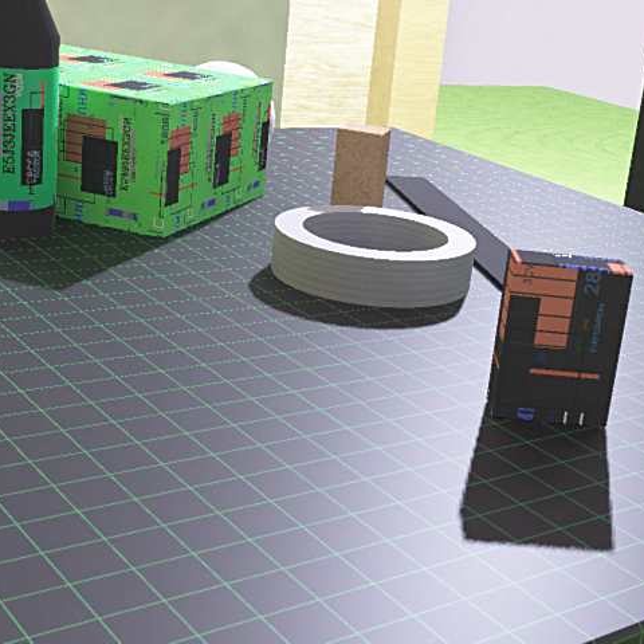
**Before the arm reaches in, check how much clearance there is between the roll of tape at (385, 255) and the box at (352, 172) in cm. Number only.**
2.2

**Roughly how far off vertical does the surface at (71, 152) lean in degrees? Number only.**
0

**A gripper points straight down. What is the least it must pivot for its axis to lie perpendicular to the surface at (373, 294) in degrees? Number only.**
90

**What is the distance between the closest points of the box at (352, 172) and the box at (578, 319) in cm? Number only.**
23.7

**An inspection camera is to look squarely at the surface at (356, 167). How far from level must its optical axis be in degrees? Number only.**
0

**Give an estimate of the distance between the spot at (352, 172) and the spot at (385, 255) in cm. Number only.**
12.4

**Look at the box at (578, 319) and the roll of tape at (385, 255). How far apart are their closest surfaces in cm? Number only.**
11.4

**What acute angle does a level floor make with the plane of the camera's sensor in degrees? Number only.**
71

